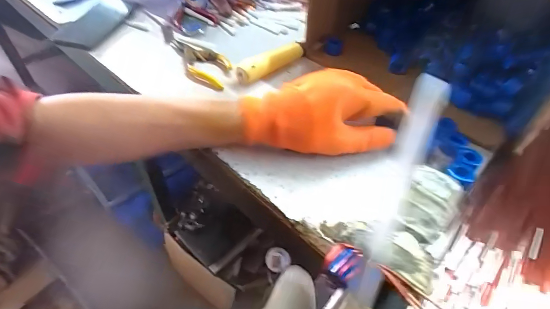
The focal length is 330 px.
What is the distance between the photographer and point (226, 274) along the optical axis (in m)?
0.718

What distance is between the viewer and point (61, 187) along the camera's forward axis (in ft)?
3.317

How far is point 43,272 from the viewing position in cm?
89.8

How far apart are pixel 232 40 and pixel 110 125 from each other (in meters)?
0.319

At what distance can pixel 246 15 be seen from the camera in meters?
0.633

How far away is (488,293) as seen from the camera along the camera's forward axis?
10.60 inches

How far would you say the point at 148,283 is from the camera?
3.344 ft

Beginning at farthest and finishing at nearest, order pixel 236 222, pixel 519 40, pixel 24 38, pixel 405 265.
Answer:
1. pixel 24 38
2. pixel 236 222
3. pixel 519 40
4. pixel 405 265

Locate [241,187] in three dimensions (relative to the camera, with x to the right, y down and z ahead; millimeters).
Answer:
(-37, 36, 354)

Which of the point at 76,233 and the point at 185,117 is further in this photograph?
the point at 76,233

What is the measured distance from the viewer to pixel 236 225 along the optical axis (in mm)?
690

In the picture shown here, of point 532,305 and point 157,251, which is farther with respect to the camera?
point 157,251

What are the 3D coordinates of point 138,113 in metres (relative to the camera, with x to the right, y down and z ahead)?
(-0.140, -0.042, 0.336)

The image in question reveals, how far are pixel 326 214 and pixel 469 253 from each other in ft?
0.424

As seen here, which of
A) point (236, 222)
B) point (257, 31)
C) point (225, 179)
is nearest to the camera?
point (225, 179)

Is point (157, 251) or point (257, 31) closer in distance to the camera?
point (257, 31)

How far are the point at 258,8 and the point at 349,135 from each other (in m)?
0.441

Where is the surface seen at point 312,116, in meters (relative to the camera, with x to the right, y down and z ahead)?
(0.037, -0.037, 0.319)

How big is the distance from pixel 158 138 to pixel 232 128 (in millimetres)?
80

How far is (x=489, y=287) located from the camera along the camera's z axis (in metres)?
0.272

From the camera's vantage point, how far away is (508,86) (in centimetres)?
43.1

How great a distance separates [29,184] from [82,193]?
14.2 centimetres

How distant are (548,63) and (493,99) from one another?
0.101 meters
